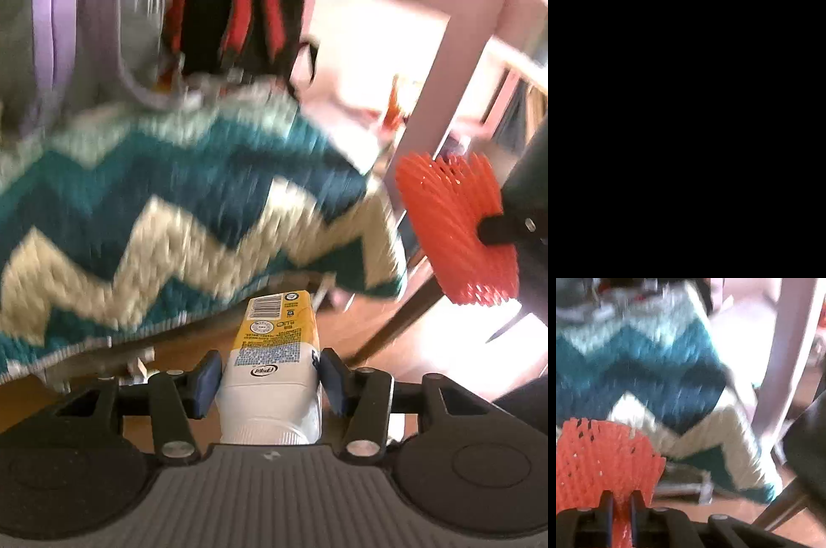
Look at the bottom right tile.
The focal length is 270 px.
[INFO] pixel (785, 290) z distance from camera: 30.7 centimetres.
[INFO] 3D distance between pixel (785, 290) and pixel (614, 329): 34.5 centimetres.
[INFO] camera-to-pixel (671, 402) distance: 39.7 centimetres.
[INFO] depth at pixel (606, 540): 8.4 centimetres.
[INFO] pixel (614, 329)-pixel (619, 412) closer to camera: Pixel (619, 412).
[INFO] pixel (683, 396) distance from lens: 40.4 centimetres.
